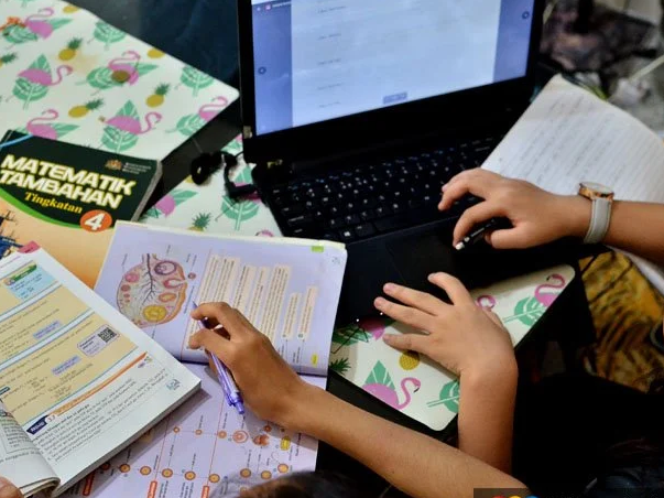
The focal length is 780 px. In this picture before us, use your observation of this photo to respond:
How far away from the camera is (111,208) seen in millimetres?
967

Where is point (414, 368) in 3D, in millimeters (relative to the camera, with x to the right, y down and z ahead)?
(89, 129, 845)

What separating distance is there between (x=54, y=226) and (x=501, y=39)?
61 cm

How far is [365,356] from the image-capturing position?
0.85 m

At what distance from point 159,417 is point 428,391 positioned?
28cm

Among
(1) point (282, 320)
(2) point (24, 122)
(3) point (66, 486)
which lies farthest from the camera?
(2) point (24, 122)

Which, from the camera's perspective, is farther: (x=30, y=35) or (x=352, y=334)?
(x=30, y=35)

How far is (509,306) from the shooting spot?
35.6 inches

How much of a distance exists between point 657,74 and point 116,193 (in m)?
1.42

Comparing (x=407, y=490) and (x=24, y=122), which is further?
(x=24, y=122)

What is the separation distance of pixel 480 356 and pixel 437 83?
1.25 ft

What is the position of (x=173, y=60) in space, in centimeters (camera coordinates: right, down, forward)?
(-24, -28, 117)

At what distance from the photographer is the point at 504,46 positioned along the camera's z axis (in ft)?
3.35

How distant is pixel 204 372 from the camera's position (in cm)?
83

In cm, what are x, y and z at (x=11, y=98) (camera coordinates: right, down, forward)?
(-45, -21, 109)

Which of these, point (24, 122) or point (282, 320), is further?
point (24, 122)

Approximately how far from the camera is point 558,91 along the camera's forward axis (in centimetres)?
112

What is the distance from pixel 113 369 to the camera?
2.62ft

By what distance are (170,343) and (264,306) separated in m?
0.11

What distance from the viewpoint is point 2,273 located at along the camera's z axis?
87cm

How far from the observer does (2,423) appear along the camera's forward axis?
73 cm

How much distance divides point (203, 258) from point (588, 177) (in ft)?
1.69

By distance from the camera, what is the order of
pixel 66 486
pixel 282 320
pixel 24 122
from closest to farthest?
pixel 66 486 → pixel 282 320 → pixel 24 122
